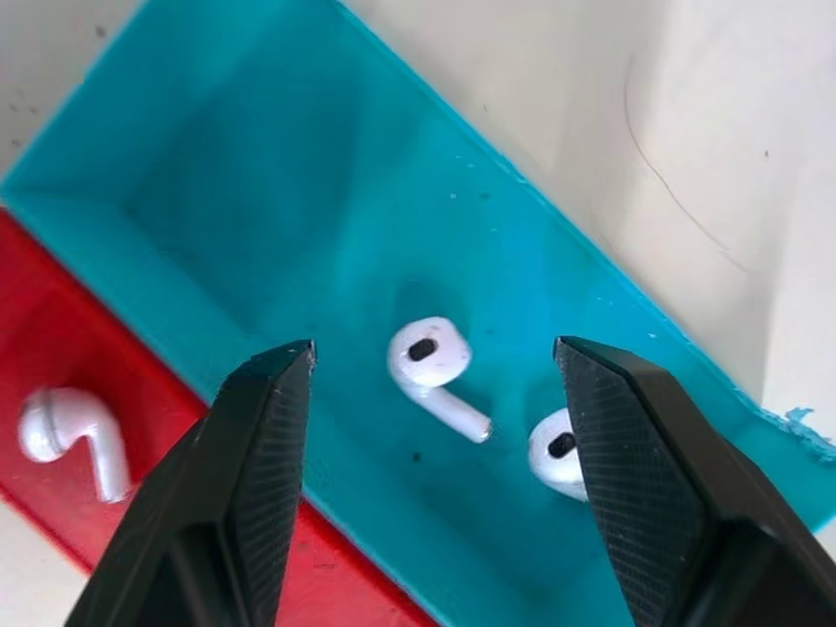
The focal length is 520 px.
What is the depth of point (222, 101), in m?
0.13
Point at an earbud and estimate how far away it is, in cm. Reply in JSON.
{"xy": [59, 417], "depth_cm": 11.8}
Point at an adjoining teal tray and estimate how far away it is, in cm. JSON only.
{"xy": [349, 235], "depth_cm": 14.1}
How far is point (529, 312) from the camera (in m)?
0.14
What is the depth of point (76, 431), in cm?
12.0
